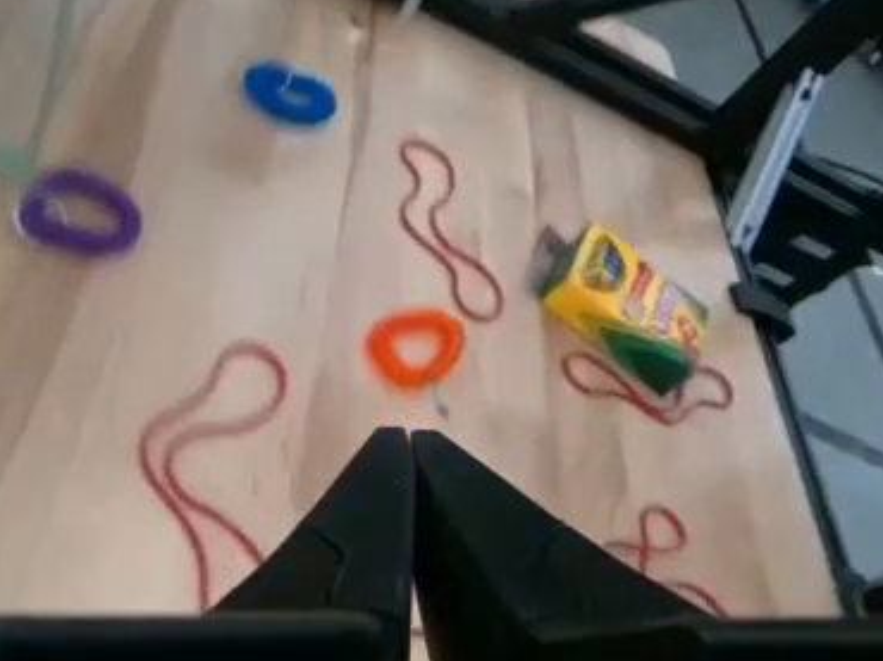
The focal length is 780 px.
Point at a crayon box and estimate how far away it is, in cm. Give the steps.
Pixel: (602, 289)
Edge pixels: (537, 237), (696, 363)
Size in the image = √((696 − 537)² + (363 − 237)²) = 203 px
True size ≈ 12.6 cm
Depth = focal length × true size ÷ size in the image = 780 × 12.6 ÷ 203 = 48.4 cm
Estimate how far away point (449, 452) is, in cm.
9.7
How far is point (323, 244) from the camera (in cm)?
41.6
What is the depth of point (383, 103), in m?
0.516
